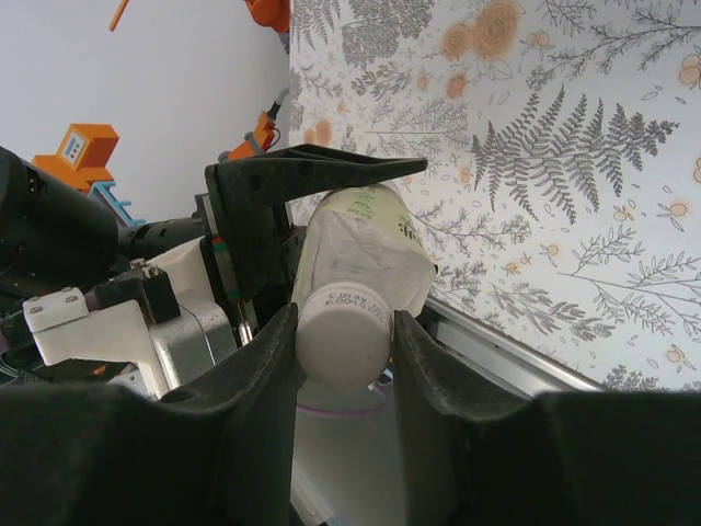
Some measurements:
Along the camera's axes, how far is it from the white cap at 344,329 to the bottle at 366,269 in each of left/right, up/down and forward/back? Answer in mm. A rough figure will do.
Right: 8 millimeters / up: 17 millimeters / forward: 34 millimeters.

Is the width of the white cap at 344,329 larger than 10 millimeters?
Yes.

